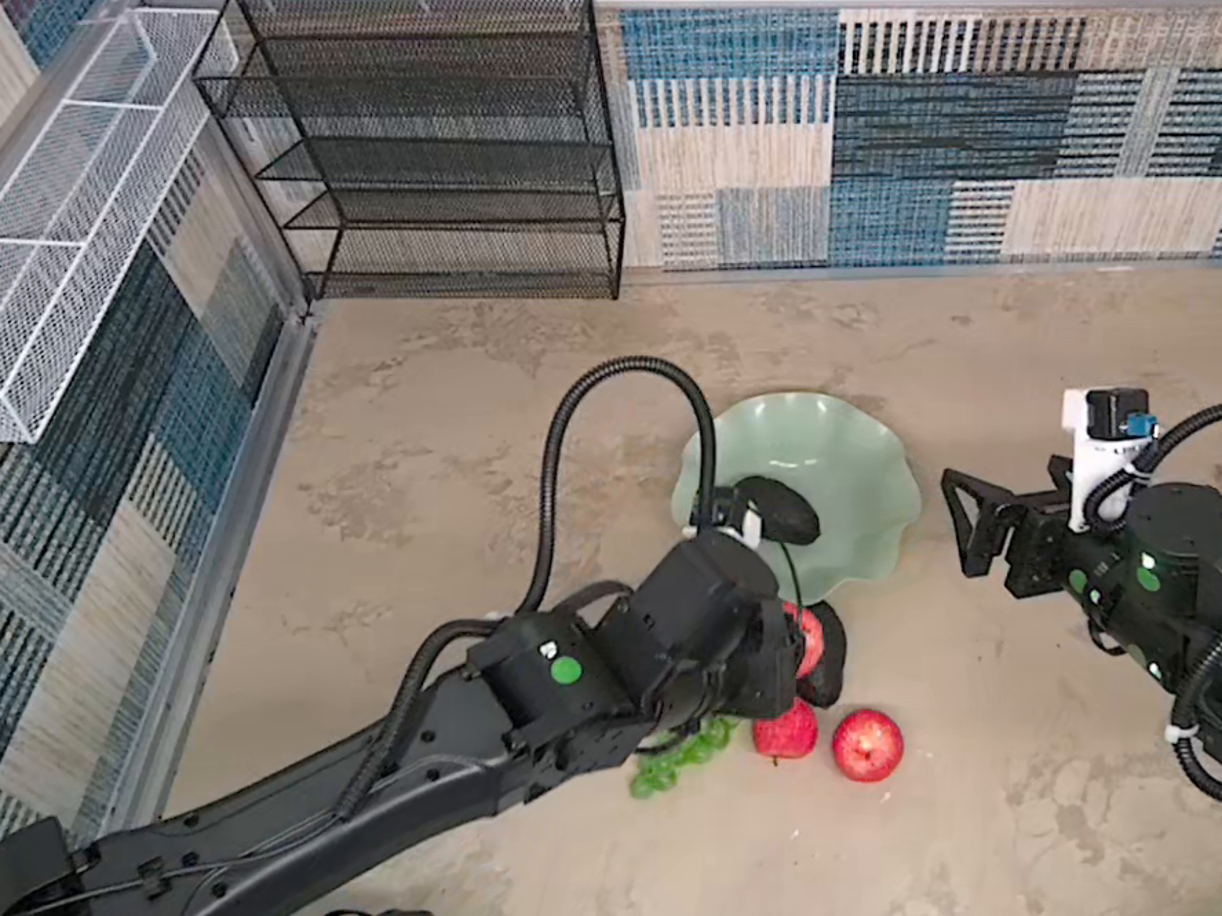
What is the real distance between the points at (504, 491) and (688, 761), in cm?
34.3
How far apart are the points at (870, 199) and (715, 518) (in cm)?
61.2
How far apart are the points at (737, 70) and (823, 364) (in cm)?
32.5
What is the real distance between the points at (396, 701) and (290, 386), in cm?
77.2
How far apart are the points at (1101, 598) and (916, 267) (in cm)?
69.4
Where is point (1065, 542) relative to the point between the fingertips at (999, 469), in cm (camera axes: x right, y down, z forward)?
2.0, 3.9, -9.7
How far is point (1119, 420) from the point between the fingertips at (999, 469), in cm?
14.1
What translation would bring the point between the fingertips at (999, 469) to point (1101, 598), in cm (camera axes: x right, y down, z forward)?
3.4, 6.9, -12.7
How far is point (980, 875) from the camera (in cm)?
81.5
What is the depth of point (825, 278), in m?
1.26
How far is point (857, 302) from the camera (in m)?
1.21
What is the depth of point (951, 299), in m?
1.22
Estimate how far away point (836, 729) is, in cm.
85.9
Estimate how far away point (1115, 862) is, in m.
0.82
